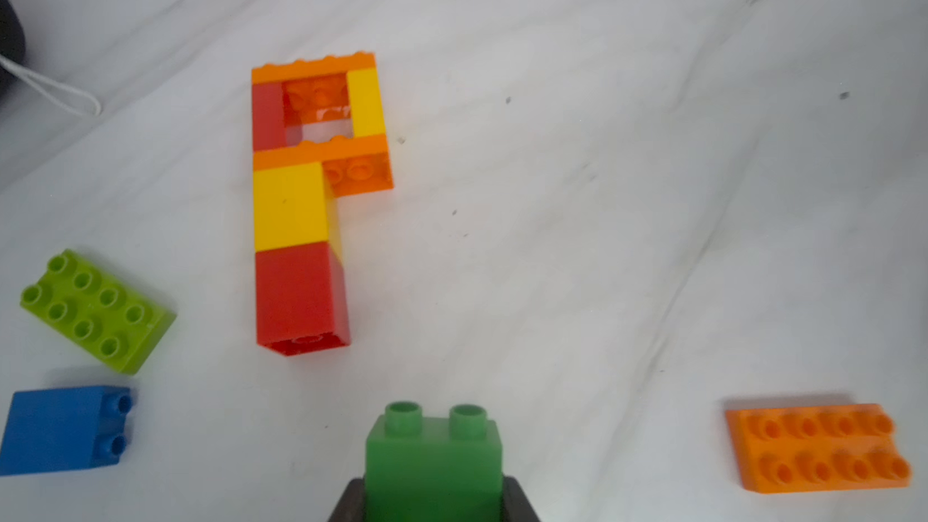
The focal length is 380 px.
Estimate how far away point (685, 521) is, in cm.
16.1
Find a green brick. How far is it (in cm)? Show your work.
Pixel: (83, 302)
Endpoints: (44, 275), (153, 348)
Apparent size = sqrt((153 - 44)^2 + (348 - 275)^2) = 131 px
True size: about 6.6 cm
Depth = focal length * true size / apparent size = 380 * 6.6 / 131 = 19.1 cm
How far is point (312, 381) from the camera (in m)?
0.177
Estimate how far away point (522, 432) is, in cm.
17.1
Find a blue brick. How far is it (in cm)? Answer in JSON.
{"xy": [65, 425], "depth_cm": 15.6}
